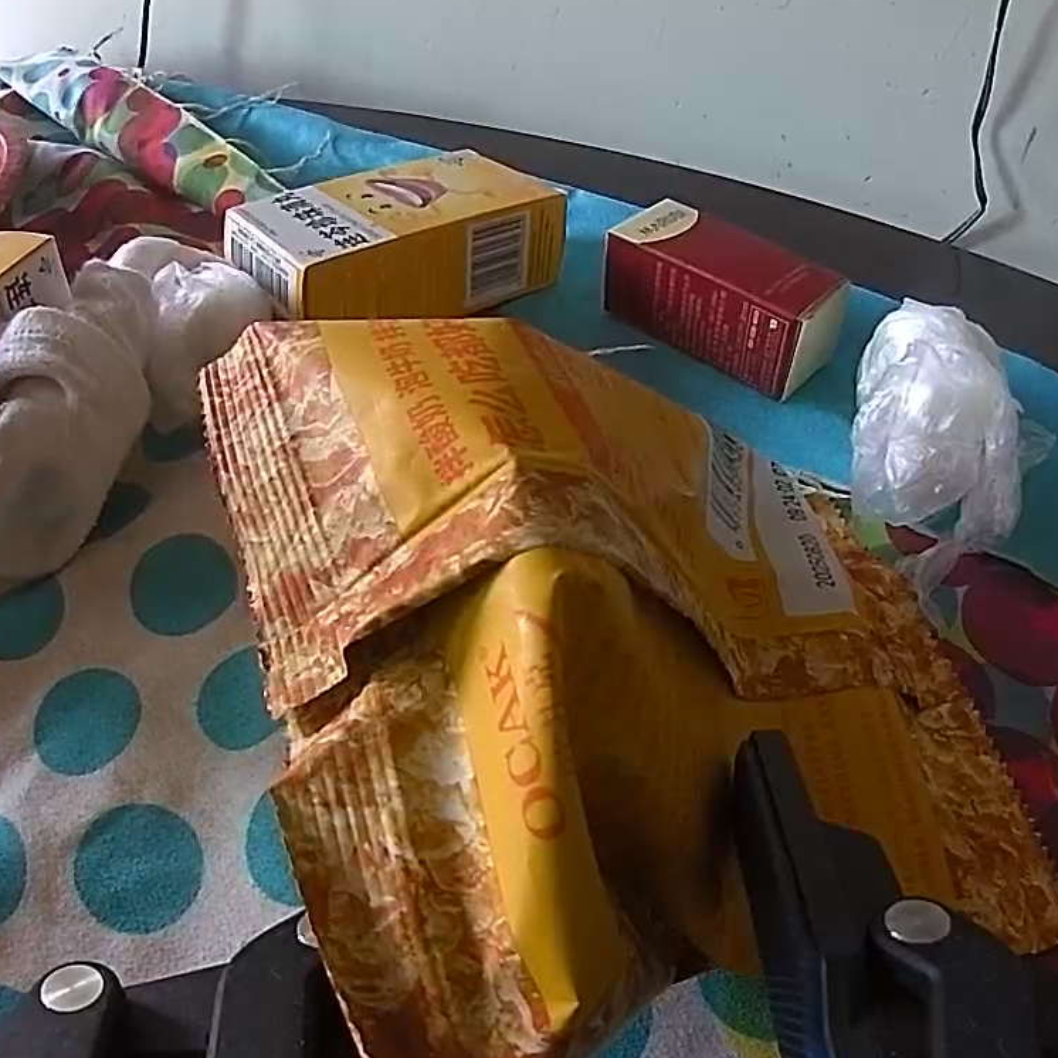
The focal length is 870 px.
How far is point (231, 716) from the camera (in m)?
0.15
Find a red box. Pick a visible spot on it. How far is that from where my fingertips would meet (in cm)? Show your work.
Where the fingertips would meet: pixel (626, 779), depth ≈ 12.9 cm
Red box: pixel (697, 281), depth ≈ 21.7 cm
Forward = object depth − fingertip depth = 21.7 − 12.9 = 8.8 cm
Right of the fingertips ≈ 1.9 cm
Down from the fingertips ≈ -10.3 cm
Straight-line distance = √(forward² + right² + down²) = √(8.8² + 1.9² + (-10.3)²) = 13.7 cm
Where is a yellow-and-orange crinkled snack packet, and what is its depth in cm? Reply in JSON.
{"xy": [532, 594], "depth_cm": 8.2}
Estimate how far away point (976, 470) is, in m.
0.17
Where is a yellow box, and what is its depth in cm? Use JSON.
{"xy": [429, 237], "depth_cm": 21.1}
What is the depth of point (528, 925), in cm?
6.8
